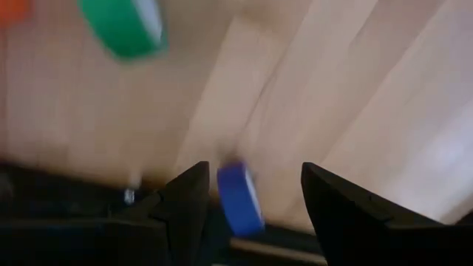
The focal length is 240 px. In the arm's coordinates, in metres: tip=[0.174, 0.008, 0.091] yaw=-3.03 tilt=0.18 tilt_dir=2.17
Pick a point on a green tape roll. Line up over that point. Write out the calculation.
Green tape roll: at (126, 21)
Going straight down, the gripper lands at: (237, 93)
Offset right in the picture ≈ -0.060 m
Offset up in the picture ≈ 0.060 m
Picture right, in the arm's axes = (cos(yaw), sin(yaw)) = (cos(-3.03), sin(-3.03)) = (-0.994, -0.111)
Picture up, in the arm's axes = (-sin(yaw), cos(yaw)) = (0.111, -0.994)
Move = offset right · picture right + offset up · picture up = -0.060 · (-0.994, -0.111) + 0.060 · (0.111, -0.994) = (0.066, -0.053) m
Target = tip + move = (0.174, 0.008) + (0.066, -0.053) = (0.240, -0.045) m
Length of the move = √(0.066² + (-0.053)²) = 0.085 m
Lined up already (within 0.02 m)? 0.085 ≥ 0.02, so no
